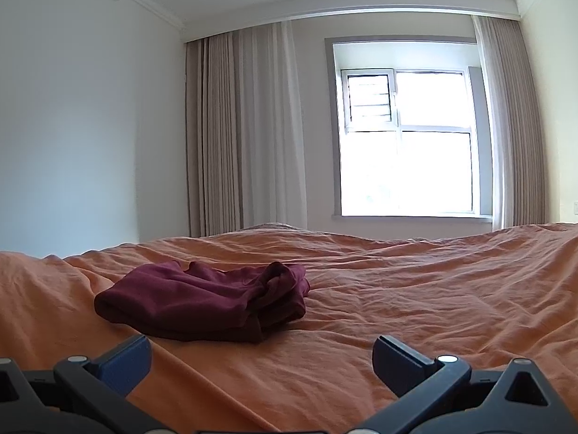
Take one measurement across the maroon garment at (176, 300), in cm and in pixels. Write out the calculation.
Physical span ≈ 24.6 cm
Endpoints: (95, 299), (304, 302)
Span in the image = √((304 − 95)² + (302 − 299)²) = 209 px
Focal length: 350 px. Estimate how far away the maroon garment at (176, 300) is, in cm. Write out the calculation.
Depth = focal length × physical span / span in the image = 350 × 24.6 / 209 = 41.2 cm
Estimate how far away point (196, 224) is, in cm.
322.1
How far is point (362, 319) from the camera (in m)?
0.44
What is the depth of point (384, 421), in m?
0.06
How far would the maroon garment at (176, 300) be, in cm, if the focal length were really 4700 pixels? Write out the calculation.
Depth = focal length × physical span / span in the image = 4700 × 24.6 / 209 = 553.2 cm
